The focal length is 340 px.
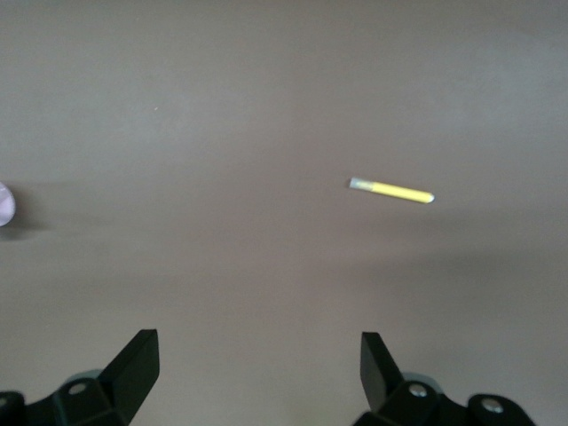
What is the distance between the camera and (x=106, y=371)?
11.6 cm

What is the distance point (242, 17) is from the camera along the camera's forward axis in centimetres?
51.3

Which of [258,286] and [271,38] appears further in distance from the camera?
[258,286]

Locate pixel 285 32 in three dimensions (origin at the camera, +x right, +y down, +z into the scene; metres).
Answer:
(-0.001, -0.275, 0.515)

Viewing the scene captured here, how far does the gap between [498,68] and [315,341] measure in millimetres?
528

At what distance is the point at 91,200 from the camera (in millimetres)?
570

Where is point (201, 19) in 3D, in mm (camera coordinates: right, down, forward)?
(-127, -294, 515)

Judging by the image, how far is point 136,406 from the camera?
0.13m

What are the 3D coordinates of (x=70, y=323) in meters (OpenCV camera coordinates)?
(-0.387, 0.196, 0.611)

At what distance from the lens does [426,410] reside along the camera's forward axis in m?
0.10

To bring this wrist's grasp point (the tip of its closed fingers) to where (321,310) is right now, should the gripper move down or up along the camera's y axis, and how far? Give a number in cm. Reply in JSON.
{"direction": "down", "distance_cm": 10.6}

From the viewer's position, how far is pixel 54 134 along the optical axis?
0.55 meters

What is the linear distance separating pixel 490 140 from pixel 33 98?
2.385 feet

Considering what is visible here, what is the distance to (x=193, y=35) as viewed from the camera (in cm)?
51.9

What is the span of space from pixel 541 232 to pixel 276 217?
43.6 centimetres

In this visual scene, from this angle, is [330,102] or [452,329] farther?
[452,329]

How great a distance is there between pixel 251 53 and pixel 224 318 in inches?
17.23

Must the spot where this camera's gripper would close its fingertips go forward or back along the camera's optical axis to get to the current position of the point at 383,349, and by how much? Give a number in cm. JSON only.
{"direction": "back", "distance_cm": 3.5}

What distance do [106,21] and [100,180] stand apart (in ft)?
0.80

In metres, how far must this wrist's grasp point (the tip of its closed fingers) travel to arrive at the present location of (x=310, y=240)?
0.41

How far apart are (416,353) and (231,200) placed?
16.56 inches

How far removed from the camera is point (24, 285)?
600 mm

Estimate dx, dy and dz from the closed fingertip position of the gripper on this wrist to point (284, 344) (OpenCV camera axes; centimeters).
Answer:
(0.8, 17.1, 44.3)

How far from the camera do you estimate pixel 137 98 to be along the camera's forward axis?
53.8cm
